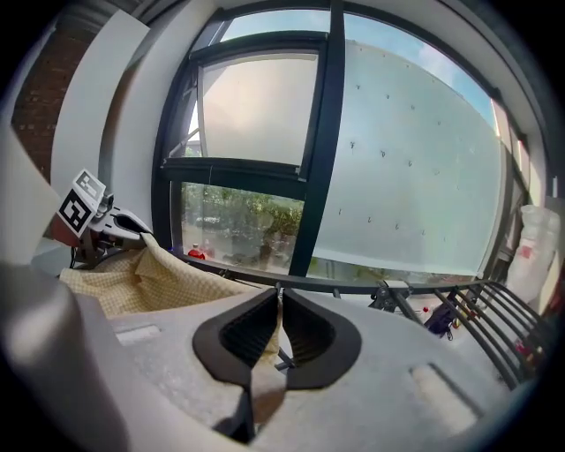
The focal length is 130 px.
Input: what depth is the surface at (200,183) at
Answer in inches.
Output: Around 22.5 inches
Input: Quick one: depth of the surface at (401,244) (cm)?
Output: Around 53.5 centimetres
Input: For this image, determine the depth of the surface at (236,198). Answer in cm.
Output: Around 67.0 centimetres
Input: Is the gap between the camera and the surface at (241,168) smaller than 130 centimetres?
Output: Yes
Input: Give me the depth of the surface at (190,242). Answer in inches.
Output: Around 32.2 inches
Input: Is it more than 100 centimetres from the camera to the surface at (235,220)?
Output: No
